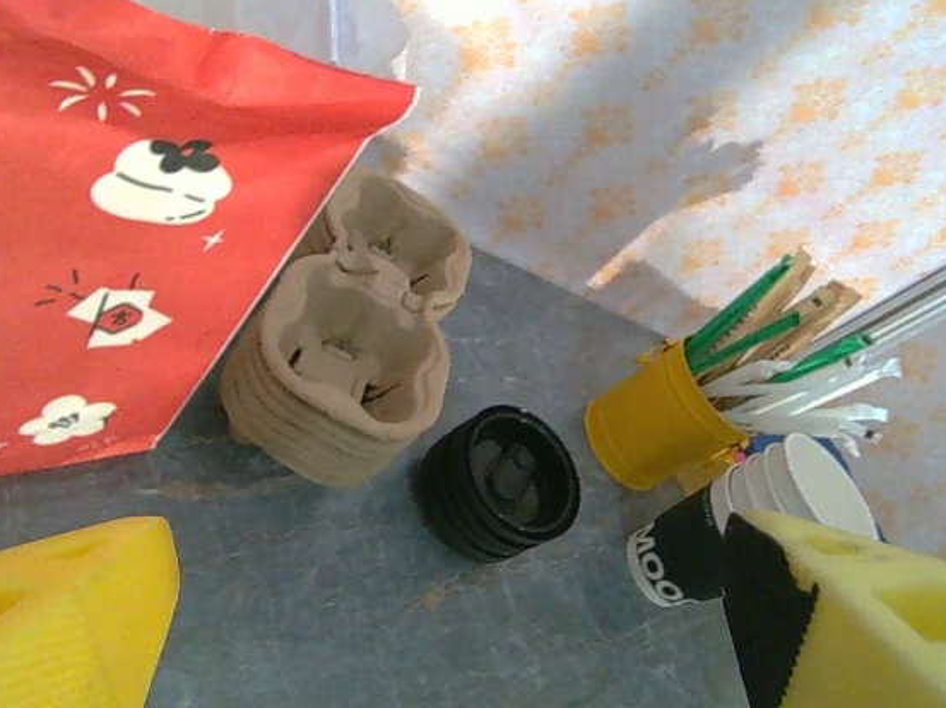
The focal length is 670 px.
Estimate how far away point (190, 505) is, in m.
0.36
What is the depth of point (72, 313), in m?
0.23
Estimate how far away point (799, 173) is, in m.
0.67
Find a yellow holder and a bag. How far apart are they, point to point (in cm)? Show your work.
Yellow holder: at (652, 426), depth ≈ 55.2 cm
Bag: at (120, 165), depth ≈ 18.9 cm
Gap in the image plane ≈ 30.3 cm
Depth gap = 55.2 - 18.9 = 36.3 cm
Total distance = √(gap in the image plane² + depth gap²) = √(30.3² + 36.3²) = 47.3 cm
